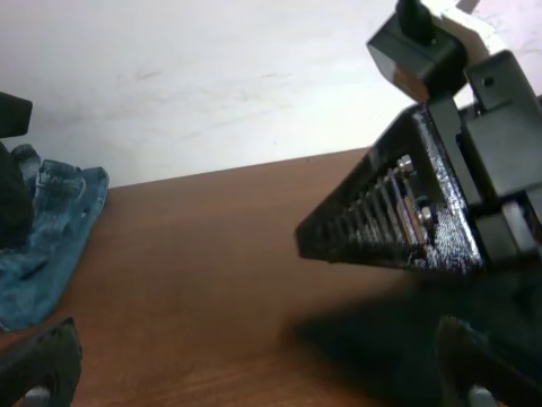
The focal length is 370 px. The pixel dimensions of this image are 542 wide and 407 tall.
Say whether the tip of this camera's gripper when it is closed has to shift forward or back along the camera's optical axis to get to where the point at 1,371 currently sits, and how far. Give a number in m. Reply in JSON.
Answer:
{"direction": "back", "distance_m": 0.030}

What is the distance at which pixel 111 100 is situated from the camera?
54.1cm

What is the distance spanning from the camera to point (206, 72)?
1.812 feet

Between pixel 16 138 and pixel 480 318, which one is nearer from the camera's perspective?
pixel 480 318

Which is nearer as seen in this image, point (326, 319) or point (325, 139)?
point (326, 319)

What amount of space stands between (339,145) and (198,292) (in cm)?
39.8

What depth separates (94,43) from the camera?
0.503 meters

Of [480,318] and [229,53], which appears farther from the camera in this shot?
[229,53]

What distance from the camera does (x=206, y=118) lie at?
0.584 metres

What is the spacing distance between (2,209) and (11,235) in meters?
0.028

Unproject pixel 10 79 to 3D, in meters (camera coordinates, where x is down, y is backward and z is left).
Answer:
(-0.175, -0.502, 0.367)

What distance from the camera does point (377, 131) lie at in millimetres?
663

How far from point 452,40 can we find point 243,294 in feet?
0.909

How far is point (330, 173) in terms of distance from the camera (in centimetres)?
58.6

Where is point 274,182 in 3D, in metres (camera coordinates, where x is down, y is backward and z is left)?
(-0.032, -0.572, -0.006)

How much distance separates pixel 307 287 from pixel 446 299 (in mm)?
127

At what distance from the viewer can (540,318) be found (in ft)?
1.012

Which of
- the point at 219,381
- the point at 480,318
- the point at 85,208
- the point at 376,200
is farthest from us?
the point at 85,208

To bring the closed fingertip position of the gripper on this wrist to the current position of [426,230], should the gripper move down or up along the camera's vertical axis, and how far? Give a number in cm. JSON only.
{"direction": "up", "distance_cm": 2.4}

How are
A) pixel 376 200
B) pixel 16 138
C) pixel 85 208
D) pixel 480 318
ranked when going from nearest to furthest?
pixel 376 200, pixel 480 318, pixel 85 208, pixel 16 138

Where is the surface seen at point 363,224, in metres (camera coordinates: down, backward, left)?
(0.010, -0.168, -0.042)

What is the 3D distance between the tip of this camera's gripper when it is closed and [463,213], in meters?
0.085

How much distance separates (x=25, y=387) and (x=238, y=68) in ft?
1.788

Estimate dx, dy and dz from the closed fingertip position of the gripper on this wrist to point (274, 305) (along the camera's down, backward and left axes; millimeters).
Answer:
(62, -249, -7)

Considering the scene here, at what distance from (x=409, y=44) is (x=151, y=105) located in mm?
462

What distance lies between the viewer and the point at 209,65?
0.549 m

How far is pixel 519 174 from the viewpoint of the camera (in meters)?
0.121
